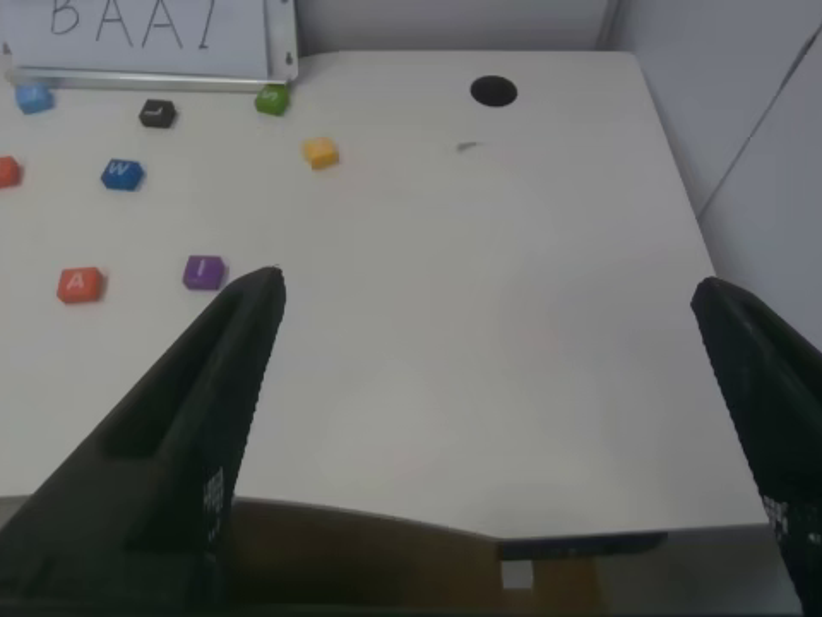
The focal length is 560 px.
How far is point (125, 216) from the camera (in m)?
0.563
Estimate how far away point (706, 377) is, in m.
0.501
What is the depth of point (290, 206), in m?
0.580
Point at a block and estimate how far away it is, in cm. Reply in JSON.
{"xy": [81, 280], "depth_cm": 50.6}
